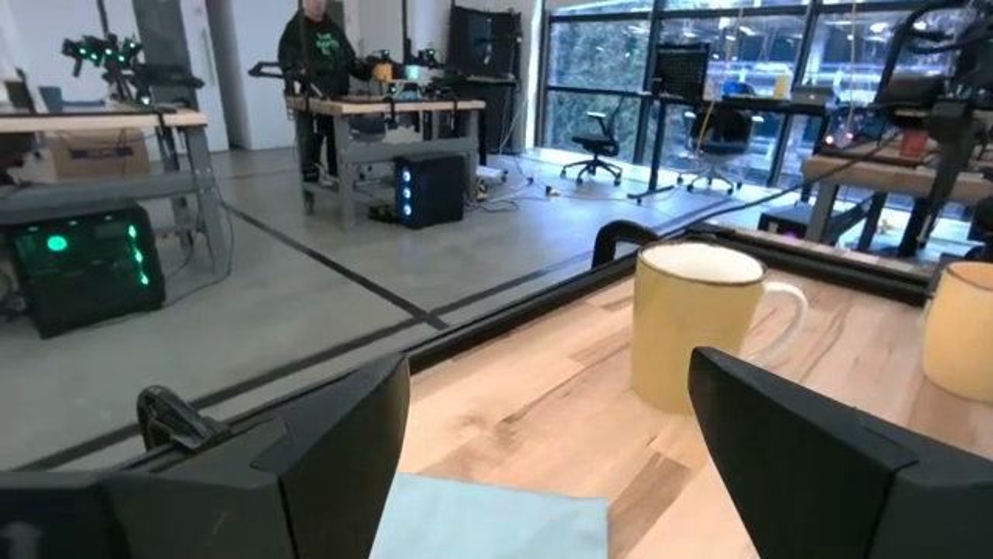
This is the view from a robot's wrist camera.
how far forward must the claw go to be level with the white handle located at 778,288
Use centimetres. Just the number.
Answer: 26.9
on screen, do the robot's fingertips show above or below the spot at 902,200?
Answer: below
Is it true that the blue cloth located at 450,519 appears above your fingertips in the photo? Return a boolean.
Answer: false
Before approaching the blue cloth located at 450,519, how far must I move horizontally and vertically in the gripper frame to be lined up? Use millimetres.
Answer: left: 40, then down: 174
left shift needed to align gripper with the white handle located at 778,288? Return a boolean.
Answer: false
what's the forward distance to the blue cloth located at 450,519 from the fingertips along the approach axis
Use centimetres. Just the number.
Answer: 13.2
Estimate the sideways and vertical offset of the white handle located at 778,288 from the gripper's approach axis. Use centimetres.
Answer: right: 20.4, then down: 8.0
